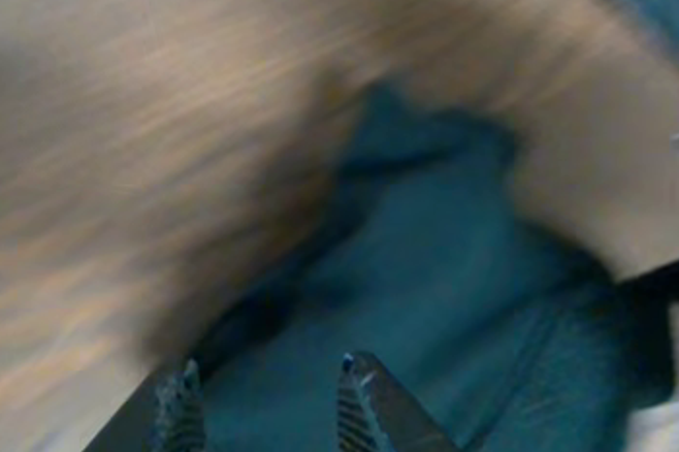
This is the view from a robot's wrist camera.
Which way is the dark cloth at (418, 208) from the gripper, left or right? Right.
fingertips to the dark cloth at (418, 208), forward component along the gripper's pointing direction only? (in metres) 0.173 m.
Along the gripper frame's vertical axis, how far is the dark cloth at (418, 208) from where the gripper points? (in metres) Down: 0.070 m.
